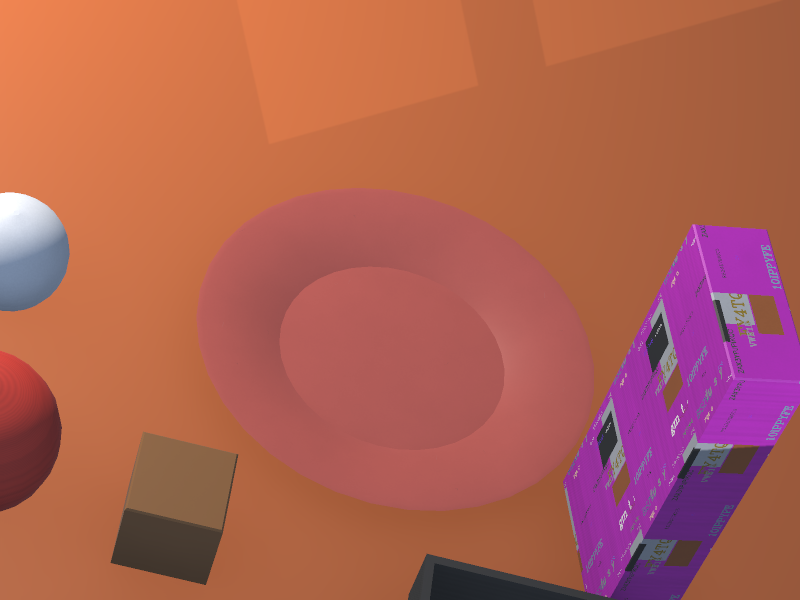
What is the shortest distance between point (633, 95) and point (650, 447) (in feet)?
1.161

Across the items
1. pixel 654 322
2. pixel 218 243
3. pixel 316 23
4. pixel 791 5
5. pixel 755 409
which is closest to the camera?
pixel 755 409

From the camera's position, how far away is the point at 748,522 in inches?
45.82

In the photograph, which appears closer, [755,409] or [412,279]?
[755,409]

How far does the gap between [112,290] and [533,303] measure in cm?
21.5

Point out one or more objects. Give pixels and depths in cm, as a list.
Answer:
- plate (395, 349): 117.5 cm

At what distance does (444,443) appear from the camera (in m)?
1.144

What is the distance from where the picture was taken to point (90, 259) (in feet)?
3.839

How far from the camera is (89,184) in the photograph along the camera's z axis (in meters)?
1.202

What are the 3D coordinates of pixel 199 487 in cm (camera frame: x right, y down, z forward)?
(-8.9, 8.3, 104.4)

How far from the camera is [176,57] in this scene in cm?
127.5

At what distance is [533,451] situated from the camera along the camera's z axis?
3.749 ft

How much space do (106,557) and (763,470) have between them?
0.341 metres

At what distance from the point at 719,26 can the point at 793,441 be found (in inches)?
12.05

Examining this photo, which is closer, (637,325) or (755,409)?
(755,409)

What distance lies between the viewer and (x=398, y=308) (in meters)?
1.193

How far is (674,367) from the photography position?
3.344 feet

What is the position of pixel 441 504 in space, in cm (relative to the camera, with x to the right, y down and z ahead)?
(1.9, 9.6, 110.6)
